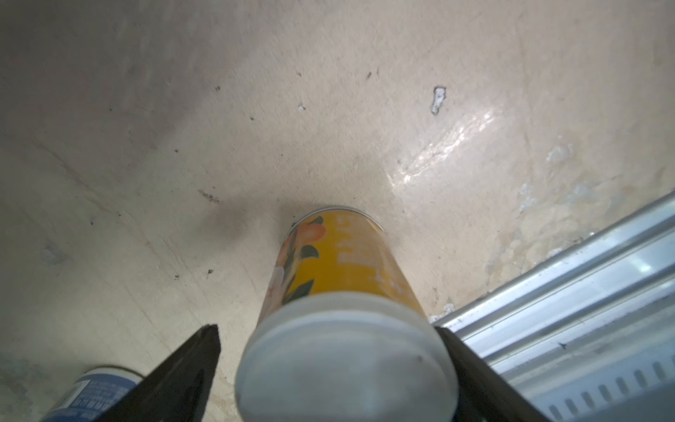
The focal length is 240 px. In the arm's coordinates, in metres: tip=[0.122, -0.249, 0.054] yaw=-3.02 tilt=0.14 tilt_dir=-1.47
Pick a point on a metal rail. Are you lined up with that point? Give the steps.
Metal rail: pixel (566, 293)
Going straight down, the gripper lands at: (327, 272)
Gap right in the image ≈ 0.141 m
Gap up in the image ≈ -0.012 m
Image right, in the arm's axes = (cos(yaw), sin(yaw)) = (cos(-3.02), sin(-3.02)) = (-0.993, -0.121)
Image up, in the arm's axes = (-sin(yaw), cos(yaw)) = (0.121, -0.993)
Move = gap right × image right + gap up × image up = 0.141 × (-0.993, -0.121) + (-0.012) × (0.121, -0.993) = (-0.141, -0.005) m
Target = tip + move = (0.122, -0.249) + (-0.141, -0.005) = (-0.019, -0.254) m
Length of the move = √((-0.141)² + (-0.005)²) = 0.141 m
Lined up (within 0.02 m)? 0.141 ≥ 0.02, so no
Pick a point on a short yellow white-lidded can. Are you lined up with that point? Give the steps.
Short yellow white-lidded can: pixel (343, 263)
Going straight down, the gripper lands at: (327, 272)
Gap right in the image ≈ 0.005 m
Gap up in the image ≈ 0.037 m
Image right, in the arm's axes = (cos(yaw), sin(yaw)) = (cos(-3.02), sin(-3.02)) = (-0.993, -0.121)
Image up, in the arm's axes = (-sin(yaw), cos(yaw)) = (0.121, -0.993)
Move = gap right × image right + gap up × image up = 0.005 × (-0.993, -0.121) + 0.037 × (0.121, -0.993) = (0.000, -0.037) m
Target = tip + move = (0.122, -0.249) + (0.000, -0.037) = (0.122, -0.286) m
Length of the move = √(0.000² + (-0.037)²) = 0.037 m
Lined up (within 0.02 m)? 0.037 ≥ 0.02, so no
